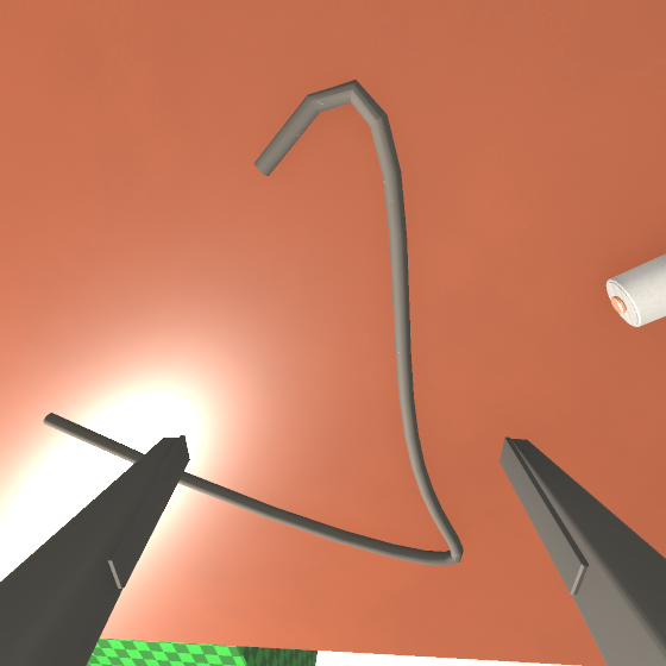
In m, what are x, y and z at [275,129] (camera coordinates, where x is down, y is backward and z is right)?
(-0.055, -0.103, -0.016)

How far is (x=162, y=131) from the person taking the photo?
10.7 cm

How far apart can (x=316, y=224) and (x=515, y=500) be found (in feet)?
0.40

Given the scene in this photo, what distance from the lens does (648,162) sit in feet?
0.30

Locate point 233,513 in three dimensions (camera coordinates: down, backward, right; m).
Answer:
(0.079, -0.165, -0.043)

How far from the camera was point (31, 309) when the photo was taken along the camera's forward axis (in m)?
0.14

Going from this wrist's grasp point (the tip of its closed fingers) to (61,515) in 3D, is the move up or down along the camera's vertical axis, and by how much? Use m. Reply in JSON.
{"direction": "down", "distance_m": 0.052}

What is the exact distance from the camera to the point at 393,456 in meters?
0.14

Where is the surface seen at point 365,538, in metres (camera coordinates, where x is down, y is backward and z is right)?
(0.085, -0.156, 0.014)

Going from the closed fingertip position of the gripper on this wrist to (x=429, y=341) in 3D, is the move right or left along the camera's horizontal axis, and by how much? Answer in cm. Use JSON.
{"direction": "right", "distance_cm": 2.7}

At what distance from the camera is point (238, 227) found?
0.378 ft

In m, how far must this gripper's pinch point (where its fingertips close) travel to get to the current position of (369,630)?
0.12

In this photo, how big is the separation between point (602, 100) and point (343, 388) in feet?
0.34

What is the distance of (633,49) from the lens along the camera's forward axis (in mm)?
85

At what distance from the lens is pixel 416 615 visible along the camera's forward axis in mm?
174

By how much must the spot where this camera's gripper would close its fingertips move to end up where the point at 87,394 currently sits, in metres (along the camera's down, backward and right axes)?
(-0.013, -0.028, -0.102)

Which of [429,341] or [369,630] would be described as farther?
[369,630]

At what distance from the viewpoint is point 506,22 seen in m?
0.09

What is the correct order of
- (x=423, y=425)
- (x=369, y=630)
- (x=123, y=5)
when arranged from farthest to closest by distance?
1. (x=369, y=630)
2. (x=423, y=425)
3. (x=123, y=5)

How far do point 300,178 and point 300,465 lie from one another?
0.343 feet

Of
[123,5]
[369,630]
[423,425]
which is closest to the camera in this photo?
[123,5]

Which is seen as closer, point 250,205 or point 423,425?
point 250,205

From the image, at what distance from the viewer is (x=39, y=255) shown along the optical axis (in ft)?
0.42

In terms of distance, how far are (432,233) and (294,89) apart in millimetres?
53

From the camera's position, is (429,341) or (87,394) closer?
(429,341)

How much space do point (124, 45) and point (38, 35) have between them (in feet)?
0.08

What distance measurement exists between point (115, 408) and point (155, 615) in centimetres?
13.7
